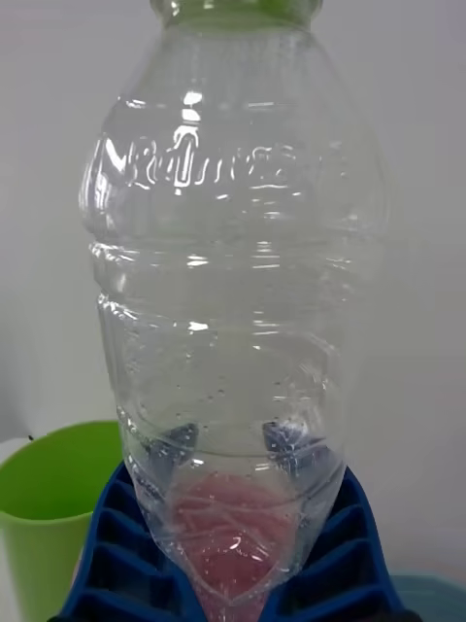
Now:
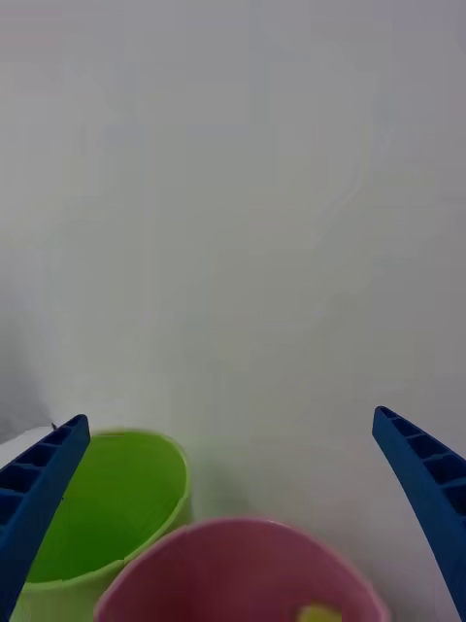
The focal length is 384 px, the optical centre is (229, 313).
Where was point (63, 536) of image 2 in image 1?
[52, 512]
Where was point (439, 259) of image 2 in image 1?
[348, 286]
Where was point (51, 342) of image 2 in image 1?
[38, 353]
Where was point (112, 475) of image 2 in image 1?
[96, 460]
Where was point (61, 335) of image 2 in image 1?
[48, 347]
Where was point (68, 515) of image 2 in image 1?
[57, 493]
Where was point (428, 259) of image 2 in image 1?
[341, 286]
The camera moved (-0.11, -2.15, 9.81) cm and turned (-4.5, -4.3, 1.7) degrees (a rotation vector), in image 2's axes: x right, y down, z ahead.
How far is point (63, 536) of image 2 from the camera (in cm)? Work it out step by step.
Same point in image 1: (52, 512)
Lens distortion: small
Corrected for the turn = (52, 512) rotated by (4.5, 4.3, -1.7) degrees = (97, 474)
Disparity in y = 474 - 536 = -62 px
Pixels from centre = 474 - 313 = 161 px
Depth = (focal length * move down - pixels from centre * move ahead) / disparity = (384 * (-2.15) - 161 * 9.81) / (-62) = (-825.6 - 1579.41) / (-62) = -2405.01 / (-62) = 38.8 cm
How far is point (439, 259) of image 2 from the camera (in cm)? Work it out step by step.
Same point in image 1: (348, 286)
Lens distortion: small
Corrected for the turn = (348, 286) rotated by (4.5, 4.3, -1.7) degrees = (380, 250)
Disparity in x = 380 - 439 = -59 px
Pixels from centre = 380 - 229 = 151 px
Depth = (focal length * move right - pixels from centre * move ahead) / disparity = (384 * (-0.11) - 151 * 9.81) / (-59) = (-42.24 - 1481.31) / (-59) = -1523.55 / (-59) = 25.8 cm
